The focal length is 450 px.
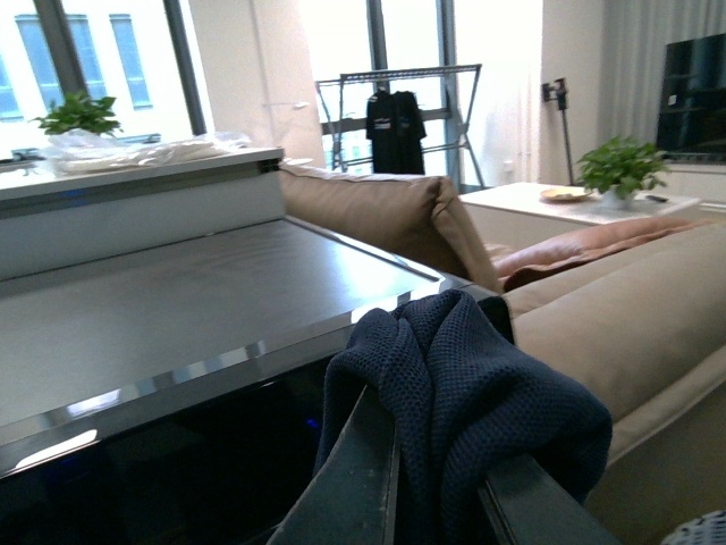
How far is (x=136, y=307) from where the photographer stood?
0.447 m

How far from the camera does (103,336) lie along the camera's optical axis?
0.386 m

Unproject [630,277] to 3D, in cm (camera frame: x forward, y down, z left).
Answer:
(68.9, -0.1, -41.0)

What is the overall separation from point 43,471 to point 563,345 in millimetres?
514

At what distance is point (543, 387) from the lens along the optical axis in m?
0.073

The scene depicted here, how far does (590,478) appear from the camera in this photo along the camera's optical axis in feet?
0.267

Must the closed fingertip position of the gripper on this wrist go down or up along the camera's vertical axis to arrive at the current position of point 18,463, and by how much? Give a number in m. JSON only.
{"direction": "down", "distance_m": 0.076}

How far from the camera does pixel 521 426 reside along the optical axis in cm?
6.8

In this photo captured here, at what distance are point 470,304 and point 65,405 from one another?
286 mm

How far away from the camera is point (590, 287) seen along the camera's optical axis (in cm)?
68.2

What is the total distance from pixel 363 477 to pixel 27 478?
0.803 feet

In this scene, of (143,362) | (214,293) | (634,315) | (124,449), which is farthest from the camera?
(634,315)

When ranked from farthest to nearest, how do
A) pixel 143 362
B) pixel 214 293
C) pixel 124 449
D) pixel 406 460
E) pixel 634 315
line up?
pixel 634 315
pixel 214 293
pixel 143 362
pixel 124 449
pixel 406 460

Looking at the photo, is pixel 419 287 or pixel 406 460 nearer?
pixel 406 460

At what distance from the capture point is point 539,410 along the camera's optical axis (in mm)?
70

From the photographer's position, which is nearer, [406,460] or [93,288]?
[406,460]

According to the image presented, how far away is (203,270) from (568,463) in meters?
0.517

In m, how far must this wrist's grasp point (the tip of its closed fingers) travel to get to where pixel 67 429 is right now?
0.240

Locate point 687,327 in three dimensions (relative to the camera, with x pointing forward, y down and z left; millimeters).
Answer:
(590, 65, -429)

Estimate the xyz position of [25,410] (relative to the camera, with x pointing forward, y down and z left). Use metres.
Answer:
(0.285, 0.084, 0.214)

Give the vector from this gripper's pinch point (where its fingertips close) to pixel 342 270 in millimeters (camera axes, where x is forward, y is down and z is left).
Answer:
(382, -27, 32)

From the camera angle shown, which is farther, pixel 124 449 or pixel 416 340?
pixel 124 449

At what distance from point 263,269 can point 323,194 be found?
0.531m

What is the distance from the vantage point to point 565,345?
544 mm

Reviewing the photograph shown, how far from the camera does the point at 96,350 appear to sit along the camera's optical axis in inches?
14.12

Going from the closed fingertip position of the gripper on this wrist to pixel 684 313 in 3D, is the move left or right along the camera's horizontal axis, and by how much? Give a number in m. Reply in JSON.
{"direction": "right", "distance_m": 0.424}
